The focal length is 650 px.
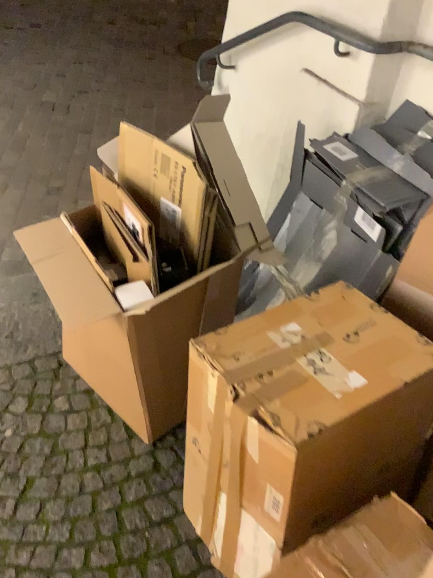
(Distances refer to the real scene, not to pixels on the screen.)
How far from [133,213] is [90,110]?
3.10 meters

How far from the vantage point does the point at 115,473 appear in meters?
1.62

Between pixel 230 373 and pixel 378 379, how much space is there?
0.27 meters

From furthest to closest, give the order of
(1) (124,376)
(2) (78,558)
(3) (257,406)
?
1. (1) (124,376)
2. (2) (78,558)
3. (3) (257,406)

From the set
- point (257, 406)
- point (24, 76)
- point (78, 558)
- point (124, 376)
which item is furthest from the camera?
point (24, 76)

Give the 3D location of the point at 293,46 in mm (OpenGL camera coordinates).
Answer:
(258, 807, -2122)

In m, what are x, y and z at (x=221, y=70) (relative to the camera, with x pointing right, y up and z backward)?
(0.02, 0.85, -2.49)

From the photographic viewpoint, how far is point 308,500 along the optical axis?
1119mm

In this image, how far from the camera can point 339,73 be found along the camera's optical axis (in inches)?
76.8

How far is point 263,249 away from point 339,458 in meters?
0.62

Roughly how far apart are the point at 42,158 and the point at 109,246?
244 centimetres

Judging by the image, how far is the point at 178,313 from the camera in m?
1.50

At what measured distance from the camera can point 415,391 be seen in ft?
3.95

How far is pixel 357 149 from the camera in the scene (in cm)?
181

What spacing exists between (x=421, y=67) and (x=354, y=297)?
0.77 metres

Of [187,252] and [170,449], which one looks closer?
[187,252]

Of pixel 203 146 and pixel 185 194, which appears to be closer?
pixel 185 194

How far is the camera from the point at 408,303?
1517 millimetres

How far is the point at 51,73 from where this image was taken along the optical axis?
493 cm

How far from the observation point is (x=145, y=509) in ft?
5.04

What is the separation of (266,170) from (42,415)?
117 centimetres

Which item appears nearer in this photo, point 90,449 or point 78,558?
point 78,558

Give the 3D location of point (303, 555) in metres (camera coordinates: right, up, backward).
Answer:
(0.15, -0.45, -1.10)
